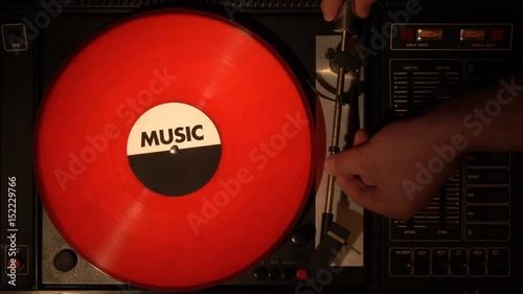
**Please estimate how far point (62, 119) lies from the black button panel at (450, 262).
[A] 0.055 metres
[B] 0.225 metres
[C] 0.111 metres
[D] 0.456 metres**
D

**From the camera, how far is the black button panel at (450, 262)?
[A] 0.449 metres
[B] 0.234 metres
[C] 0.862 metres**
C

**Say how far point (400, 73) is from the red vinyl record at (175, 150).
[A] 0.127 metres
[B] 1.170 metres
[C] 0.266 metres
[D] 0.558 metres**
C

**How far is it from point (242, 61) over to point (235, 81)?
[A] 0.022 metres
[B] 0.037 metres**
A

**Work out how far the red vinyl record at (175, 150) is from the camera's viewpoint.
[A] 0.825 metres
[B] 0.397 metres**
A

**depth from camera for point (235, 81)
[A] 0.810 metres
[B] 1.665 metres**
A

